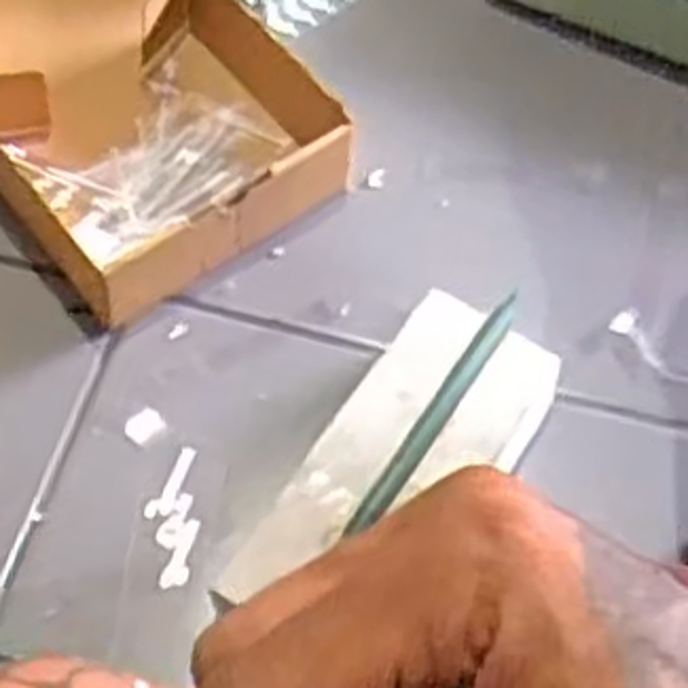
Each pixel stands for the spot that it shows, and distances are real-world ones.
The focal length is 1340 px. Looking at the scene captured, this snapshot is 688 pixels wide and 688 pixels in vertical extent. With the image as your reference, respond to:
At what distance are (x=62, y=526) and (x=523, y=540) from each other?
42.7 centimetres

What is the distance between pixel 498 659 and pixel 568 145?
593 millimetres

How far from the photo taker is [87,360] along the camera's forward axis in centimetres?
65.6

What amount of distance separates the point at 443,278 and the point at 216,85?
16.8 centimetres

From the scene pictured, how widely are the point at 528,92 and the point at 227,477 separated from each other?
0.983 ft

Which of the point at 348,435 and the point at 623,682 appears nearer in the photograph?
the point at 623,682

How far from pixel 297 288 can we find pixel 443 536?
18.55 inches

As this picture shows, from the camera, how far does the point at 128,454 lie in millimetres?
624

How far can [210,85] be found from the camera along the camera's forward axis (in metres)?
0.734

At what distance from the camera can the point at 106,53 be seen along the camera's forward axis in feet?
2.477

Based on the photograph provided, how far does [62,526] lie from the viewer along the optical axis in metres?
0.607

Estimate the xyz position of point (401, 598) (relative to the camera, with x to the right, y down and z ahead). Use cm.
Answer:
(0.9, 3.8, 21.1)

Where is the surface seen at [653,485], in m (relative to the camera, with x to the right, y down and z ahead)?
(0.145, 0.065, 0.644)

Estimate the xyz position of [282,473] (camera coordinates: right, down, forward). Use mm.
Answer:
(-29, 59, 632)

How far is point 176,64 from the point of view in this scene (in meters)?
0.731

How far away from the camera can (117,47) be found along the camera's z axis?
752mm

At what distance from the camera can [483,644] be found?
8.21 inches

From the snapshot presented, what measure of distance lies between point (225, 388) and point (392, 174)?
0.165 meters

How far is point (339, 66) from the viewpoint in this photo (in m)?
0.736
